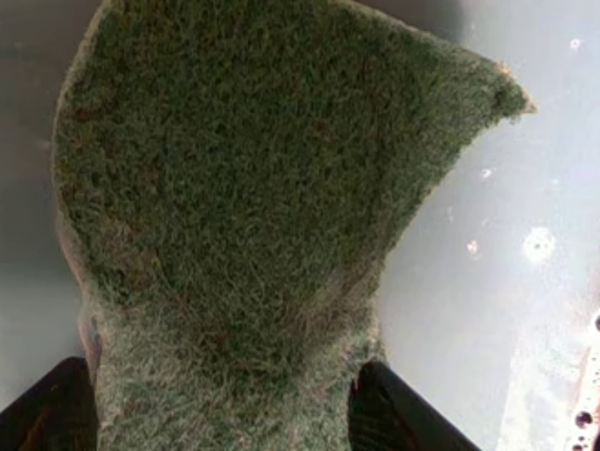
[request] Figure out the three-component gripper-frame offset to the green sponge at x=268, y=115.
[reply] 0.3 inches to the right, 1.6 inches up and 0.6 inches forward
